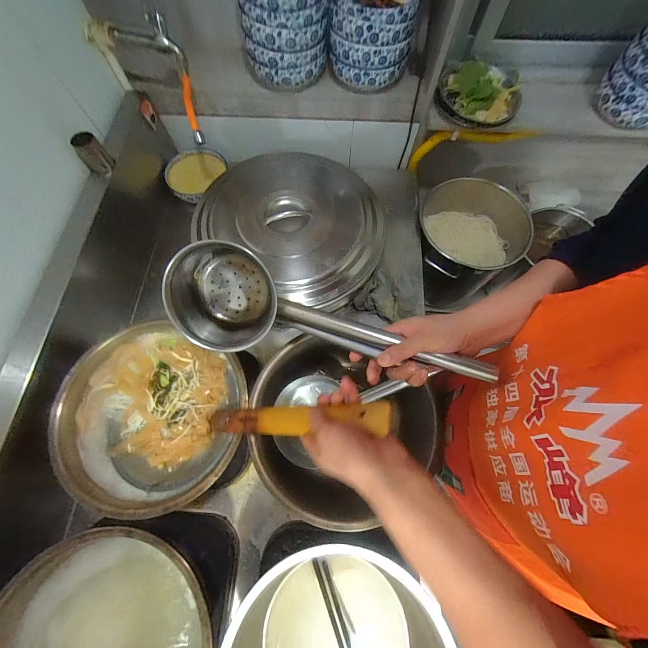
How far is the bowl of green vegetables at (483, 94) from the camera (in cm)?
76.6
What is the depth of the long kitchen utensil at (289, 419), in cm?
42.1
